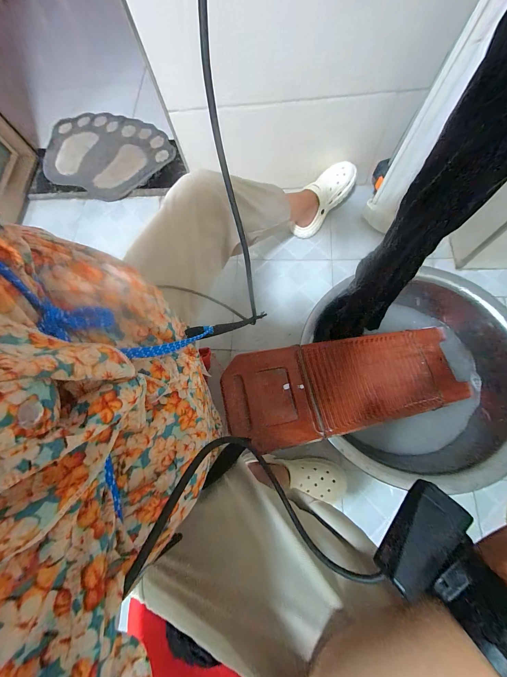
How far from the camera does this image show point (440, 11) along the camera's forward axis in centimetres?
49.6

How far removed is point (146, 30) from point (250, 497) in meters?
0.929

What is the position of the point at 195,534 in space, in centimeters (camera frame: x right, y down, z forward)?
(-6.3, 21.3, 27.9)

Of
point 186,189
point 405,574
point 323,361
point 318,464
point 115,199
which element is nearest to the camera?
point 405,574

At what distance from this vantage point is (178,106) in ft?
2.226

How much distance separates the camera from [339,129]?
0.753 m

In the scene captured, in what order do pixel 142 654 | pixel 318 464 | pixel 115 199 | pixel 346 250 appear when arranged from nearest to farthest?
1. pixel 142 654
2. pixel 318 464
3. pixel 346 250
4. pixel 115 199

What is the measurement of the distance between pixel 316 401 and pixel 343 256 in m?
0.525

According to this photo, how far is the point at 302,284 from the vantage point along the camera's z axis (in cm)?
79.9

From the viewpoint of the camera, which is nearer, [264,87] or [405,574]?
[405,574]

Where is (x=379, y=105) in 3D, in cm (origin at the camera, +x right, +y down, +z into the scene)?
(33.7, -62.4, 68.6)

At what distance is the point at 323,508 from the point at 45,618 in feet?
0.883

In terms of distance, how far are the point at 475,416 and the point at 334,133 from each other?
0.874m

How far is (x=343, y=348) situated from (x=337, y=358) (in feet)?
0.093

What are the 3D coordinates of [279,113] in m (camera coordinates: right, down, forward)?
(0.071, -0.616, 0.700)

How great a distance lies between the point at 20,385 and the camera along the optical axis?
0.346 ft

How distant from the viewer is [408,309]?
2.351 feet

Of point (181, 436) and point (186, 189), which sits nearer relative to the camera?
point (181, 436)

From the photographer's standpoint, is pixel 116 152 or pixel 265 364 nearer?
pixel 265 364

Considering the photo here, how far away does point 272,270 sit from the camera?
0.825 m

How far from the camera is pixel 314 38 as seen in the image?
537 mm

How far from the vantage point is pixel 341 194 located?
0.807 m

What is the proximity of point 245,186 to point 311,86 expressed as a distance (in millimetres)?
355
